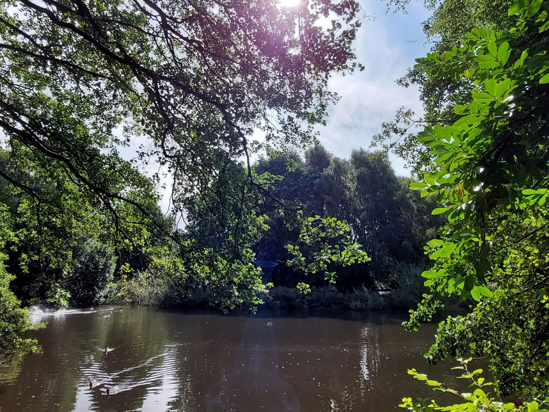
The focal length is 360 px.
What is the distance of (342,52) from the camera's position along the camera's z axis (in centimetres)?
527

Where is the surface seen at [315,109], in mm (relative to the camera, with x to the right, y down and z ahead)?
(673, -1592, 5737)

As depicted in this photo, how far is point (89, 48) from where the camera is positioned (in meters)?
5.92

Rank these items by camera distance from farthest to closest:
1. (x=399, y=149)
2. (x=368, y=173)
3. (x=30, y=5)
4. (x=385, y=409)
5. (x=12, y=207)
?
(x=368, y=173)
(x=399, y=149)
(x=385, y=409)
(x=12, y=207)
(x=30, y=5)

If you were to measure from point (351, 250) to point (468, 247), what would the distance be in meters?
3.47

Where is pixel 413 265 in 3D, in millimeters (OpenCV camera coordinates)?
(9985, 4138, 26434)

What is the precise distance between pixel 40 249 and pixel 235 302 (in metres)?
3.56

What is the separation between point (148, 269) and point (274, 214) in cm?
229

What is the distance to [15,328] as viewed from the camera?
8.08 metres

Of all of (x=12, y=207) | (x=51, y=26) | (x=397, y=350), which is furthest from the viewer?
(x=397, y=350)

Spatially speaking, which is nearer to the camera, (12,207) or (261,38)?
(261,38)

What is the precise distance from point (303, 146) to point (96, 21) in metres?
3.61

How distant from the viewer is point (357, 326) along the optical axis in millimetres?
20554

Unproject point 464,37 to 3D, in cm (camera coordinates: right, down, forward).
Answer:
(98, -87, 179)

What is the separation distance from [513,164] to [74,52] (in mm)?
6994

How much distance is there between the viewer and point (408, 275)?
83.2 ft

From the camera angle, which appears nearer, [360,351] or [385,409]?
[385,409]

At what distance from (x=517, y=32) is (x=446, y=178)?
1.06 metres

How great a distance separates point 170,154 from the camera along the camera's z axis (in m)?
5.51

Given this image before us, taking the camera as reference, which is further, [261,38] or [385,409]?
[385,409]

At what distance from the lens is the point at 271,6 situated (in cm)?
486

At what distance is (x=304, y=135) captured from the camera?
18.7 ft

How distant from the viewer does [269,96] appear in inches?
211
